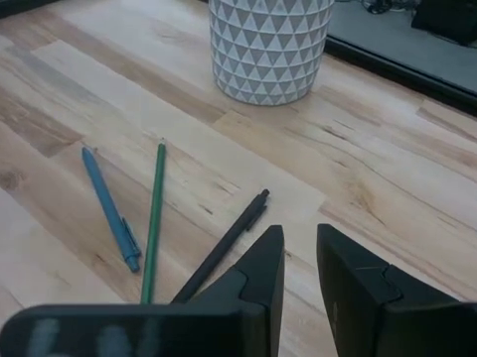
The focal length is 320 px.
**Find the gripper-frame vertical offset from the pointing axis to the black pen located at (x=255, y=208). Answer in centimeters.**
6.7 cm down

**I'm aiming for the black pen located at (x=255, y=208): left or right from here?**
left

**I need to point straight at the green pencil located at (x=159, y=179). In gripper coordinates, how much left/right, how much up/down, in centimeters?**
11.2 cm left, 4.9 cm down

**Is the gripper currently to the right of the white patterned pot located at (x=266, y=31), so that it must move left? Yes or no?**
yes

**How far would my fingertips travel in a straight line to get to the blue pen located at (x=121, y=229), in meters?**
approximately 0.201 m

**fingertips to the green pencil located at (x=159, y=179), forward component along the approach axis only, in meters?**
approximately 0.182 m

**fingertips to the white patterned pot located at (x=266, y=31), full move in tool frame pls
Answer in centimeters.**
1.4 cm left, 8.0 cm up, 24.2 cm forward

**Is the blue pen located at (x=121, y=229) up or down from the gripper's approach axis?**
down

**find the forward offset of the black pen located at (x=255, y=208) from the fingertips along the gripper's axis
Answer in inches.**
approximately 6.2 in

